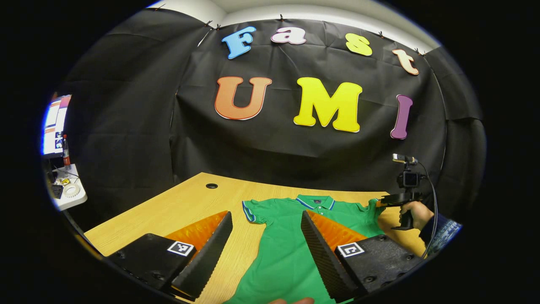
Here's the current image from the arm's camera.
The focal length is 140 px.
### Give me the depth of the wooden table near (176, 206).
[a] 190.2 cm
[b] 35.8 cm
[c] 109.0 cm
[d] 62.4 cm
b

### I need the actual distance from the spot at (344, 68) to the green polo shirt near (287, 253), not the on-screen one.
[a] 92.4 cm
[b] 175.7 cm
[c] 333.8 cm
a

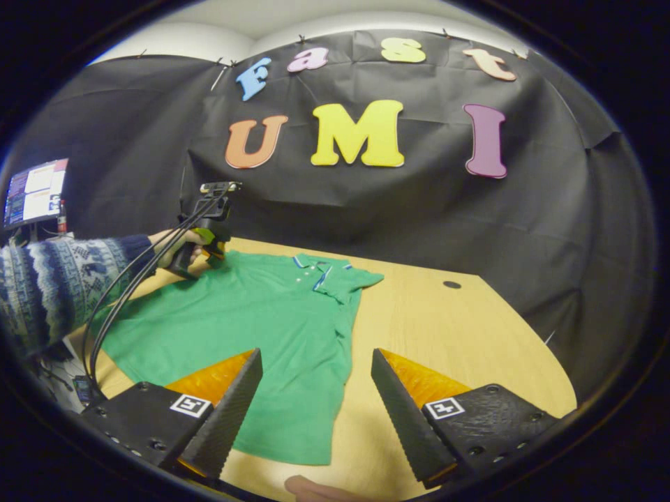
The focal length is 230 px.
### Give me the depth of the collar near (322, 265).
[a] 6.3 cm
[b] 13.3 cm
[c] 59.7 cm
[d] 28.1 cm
c

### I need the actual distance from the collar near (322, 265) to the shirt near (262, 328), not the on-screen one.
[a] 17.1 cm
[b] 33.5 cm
b

